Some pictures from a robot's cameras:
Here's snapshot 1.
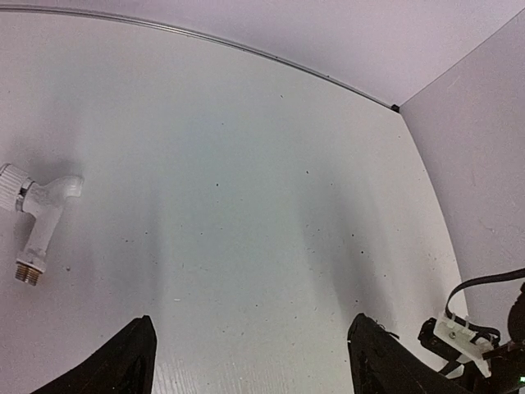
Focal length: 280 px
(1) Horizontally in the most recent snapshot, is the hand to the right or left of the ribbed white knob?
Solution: Right.
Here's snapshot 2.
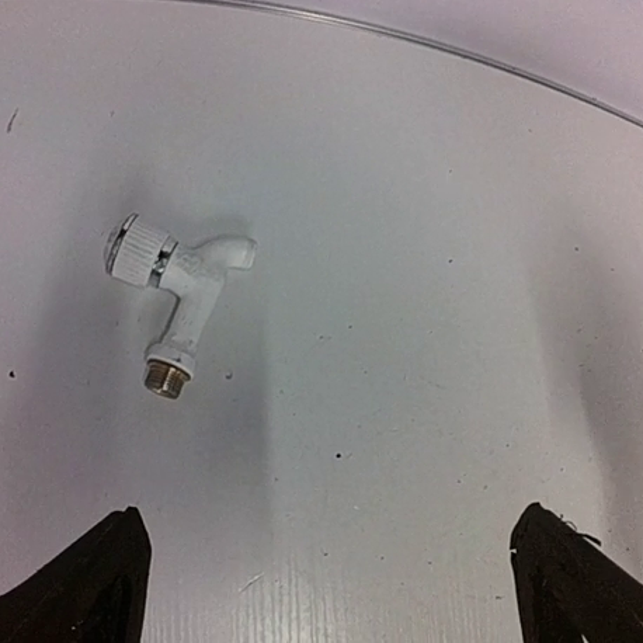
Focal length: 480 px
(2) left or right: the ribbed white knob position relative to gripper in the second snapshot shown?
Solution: Left.
